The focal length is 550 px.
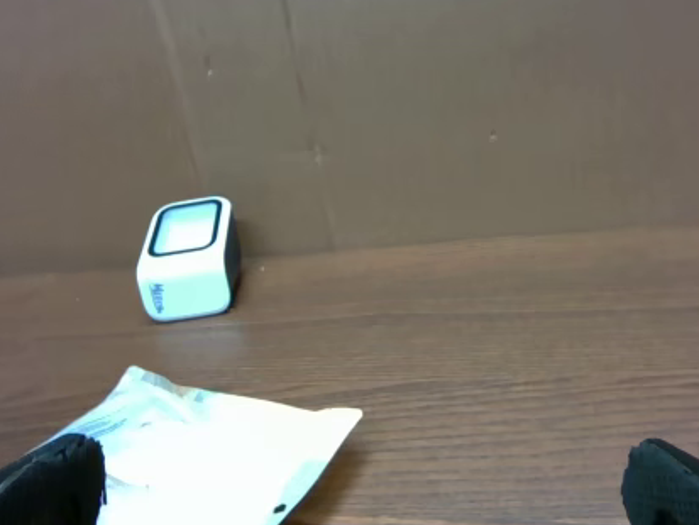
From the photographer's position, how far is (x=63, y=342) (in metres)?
0.564

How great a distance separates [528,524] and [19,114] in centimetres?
70.4

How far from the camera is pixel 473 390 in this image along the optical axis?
0.385m

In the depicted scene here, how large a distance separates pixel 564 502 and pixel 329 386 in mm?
188

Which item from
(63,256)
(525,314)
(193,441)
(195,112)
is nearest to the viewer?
(193,441)

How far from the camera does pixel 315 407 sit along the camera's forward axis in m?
0.399

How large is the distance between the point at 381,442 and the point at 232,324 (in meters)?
0.234

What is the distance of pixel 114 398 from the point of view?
41.5 cm

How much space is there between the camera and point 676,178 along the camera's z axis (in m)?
0.544

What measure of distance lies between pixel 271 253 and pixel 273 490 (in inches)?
16.20

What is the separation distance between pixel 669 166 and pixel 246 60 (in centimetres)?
45.0

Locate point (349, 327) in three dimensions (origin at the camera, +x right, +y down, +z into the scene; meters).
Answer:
(0.000, 0.058, 0.492)

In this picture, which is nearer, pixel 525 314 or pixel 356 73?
pixel 525 314

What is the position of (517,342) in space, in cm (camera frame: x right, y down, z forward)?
(13.1, 6.3, 42.5)

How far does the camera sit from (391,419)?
0.373 m

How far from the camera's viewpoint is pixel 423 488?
0.316 meters

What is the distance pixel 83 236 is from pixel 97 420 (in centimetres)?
41.2

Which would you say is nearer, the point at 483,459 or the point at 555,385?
the point at 483,459

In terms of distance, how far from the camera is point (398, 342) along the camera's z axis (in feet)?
1.494

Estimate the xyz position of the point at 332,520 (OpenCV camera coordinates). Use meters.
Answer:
(-0.009, 0.144, 0.306)

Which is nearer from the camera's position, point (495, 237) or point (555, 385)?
point (555, 385)

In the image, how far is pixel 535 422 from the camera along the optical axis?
0.345 m

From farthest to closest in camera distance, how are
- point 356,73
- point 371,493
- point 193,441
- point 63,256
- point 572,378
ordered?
point 63,256, point 356,73, point 572,378, point 193,441, point 371,493
